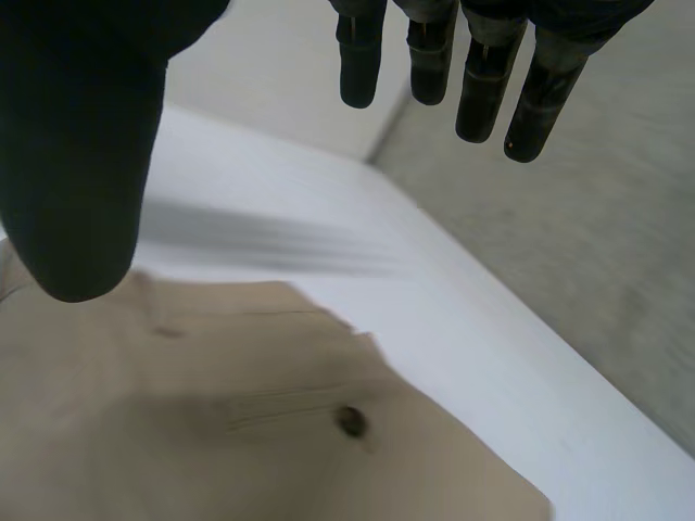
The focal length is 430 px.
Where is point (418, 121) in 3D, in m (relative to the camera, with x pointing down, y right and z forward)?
(-0.290, 0.160, 0.911)

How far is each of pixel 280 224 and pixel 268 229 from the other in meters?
0.03

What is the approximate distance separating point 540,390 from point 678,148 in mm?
388

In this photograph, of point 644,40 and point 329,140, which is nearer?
point 644,40

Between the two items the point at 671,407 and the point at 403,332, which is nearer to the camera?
the point at 403,332

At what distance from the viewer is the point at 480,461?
32.6cm

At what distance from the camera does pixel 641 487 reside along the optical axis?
1.359ft

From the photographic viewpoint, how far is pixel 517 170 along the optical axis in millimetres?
740

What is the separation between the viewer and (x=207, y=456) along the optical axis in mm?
227

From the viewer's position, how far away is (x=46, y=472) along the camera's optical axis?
188 mm

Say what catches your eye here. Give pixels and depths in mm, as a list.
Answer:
- shorts (217,423): 247 mm
- dark button (349,421): 296 mm

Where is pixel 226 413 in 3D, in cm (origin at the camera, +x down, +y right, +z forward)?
(9.4, -7.0, 25.6)

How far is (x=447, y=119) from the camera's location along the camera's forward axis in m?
0.85

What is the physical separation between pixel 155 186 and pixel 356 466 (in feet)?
1.16

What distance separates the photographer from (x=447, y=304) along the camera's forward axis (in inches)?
21.82

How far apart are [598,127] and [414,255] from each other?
1.128ft

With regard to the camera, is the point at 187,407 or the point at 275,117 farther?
the point at 275,117

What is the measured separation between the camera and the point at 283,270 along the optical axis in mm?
435
